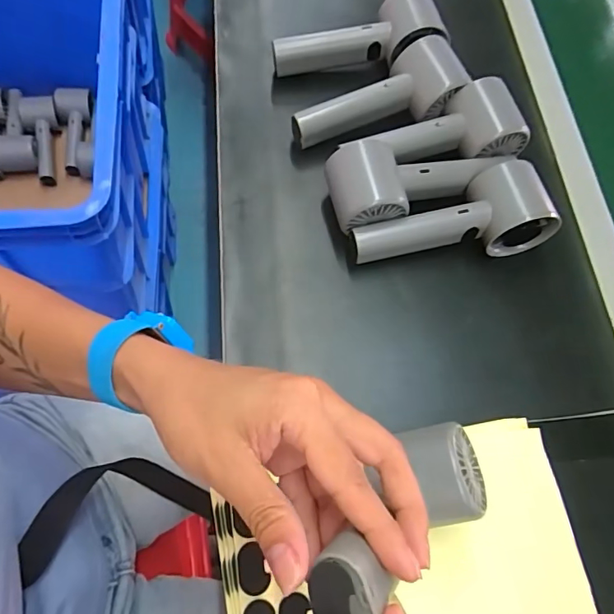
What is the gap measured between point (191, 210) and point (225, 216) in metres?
0.866

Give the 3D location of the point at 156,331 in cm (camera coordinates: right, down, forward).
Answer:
(-8.2, 1.3, 26.3)

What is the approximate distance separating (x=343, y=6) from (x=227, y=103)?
0.639ft

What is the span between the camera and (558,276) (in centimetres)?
39.4

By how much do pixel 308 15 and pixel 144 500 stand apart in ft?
1.734

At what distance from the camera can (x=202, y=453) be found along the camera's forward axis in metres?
0.200

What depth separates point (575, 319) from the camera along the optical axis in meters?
0.383

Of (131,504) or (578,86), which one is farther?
(578,86)

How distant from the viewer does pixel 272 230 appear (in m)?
0.399

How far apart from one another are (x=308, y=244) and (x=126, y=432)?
255mm

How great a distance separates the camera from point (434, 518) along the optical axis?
0.278 m

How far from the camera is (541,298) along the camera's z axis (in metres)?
0.387

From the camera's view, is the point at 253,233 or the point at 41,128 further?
the point at 41,128

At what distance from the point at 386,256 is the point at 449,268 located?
0.055 metres

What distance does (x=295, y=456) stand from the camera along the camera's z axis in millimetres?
231

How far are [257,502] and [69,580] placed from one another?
0.787ft

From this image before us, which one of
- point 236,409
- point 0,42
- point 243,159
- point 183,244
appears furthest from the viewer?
point 183,244

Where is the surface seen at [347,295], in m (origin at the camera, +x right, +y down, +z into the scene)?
(0.032, -0.009, 0.383)

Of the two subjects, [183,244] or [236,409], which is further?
[183,244]

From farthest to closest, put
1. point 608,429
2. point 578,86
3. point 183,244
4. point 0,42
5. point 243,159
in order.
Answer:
point 183,244
point 578,86
point 0,42
point 243,159
point 608,429

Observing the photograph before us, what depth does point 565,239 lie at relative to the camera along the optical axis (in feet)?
1.334

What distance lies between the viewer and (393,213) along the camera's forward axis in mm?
372

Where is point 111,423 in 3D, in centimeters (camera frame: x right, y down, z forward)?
(-18.8, 11.2, 46.7)
